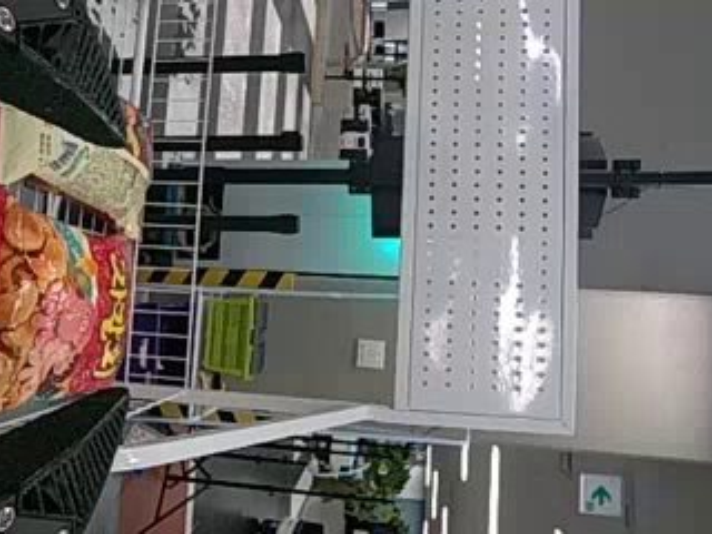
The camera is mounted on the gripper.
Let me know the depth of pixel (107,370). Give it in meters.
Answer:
Around 0.47 metres
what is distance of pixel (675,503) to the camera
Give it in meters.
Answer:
Around 2.51 metres
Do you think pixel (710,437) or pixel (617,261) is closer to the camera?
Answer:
Pixel (710,437)
